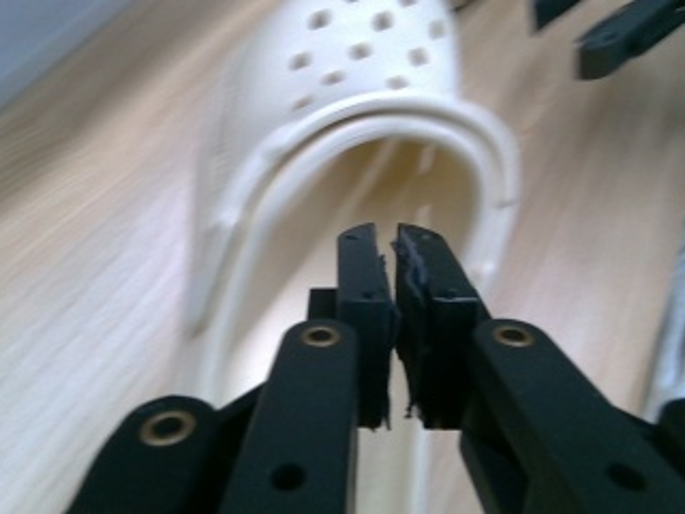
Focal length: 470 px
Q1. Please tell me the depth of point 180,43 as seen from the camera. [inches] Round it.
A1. 9

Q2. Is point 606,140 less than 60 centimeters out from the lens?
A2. Yes

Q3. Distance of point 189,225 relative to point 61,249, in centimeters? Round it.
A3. 5

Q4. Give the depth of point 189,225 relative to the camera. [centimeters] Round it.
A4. 20

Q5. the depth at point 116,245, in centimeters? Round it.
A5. 19

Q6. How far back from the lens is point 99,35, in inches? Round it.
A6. 9

